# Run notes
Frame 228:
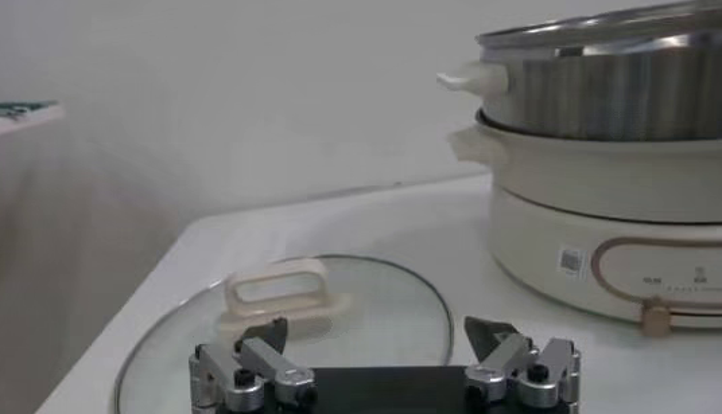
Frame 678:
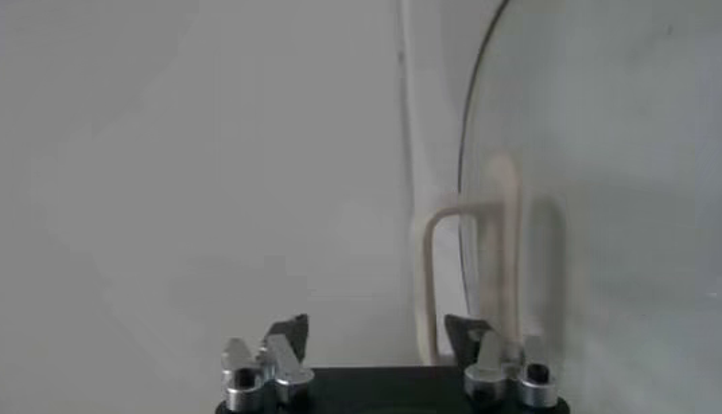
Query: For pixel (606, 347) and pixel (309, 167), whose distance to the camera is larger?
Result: Pixel (309, 167)
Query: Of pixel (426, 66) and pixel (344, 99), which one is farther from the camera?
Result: Pixel (344, 99)
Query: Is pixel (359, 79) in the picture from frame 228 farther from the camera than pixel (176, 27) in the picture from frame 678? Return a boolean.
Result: True
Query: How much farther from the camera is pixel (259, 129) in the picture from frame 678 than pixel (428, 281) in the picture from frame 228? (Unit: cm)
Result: 11.2 cm
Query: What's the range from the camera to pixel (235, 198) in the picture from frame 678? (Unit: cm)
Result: About 55.4 cm
